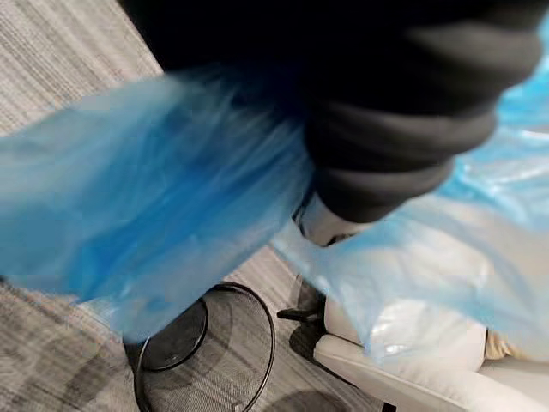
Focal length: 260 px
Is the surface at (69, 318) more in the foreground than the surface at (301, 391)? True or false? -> true
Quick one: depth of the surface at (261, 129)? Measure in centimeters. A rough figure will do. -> approx. 9 cm
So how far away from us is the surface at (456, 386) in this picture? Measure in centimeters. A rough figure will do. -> approx. 44 cm
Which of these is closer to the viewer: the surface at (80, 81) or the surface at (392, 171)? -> the surface at (392, 171)
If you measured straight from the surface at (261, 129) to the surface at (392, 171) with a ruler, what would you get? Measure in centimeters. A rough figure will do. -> approx. 5 cm
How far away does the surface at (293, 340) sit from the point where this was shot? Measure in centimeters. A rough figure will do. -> approx. 83 cm
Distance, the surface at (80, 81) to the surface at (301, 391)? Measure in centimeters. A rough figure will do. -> approx. 100 cm
